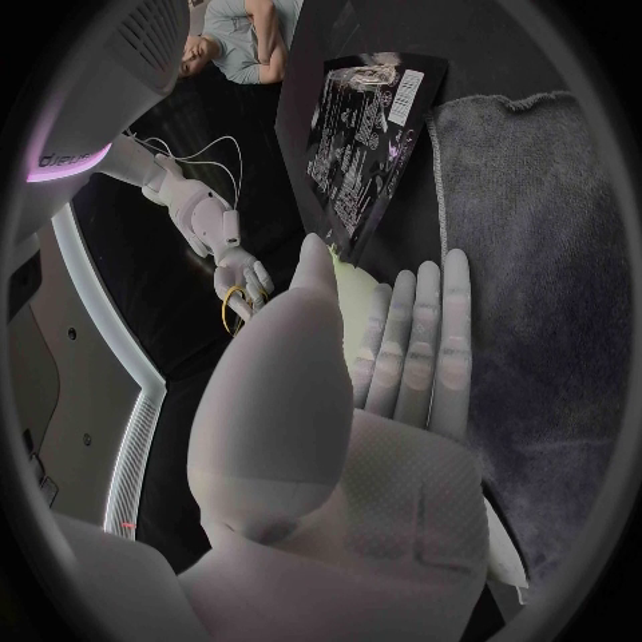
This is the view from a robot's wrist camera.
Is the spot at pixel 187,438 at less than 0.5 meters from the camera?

No.

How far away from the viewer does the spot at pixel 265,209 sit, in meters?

Roughly 1.030 meters from the viewpoint.

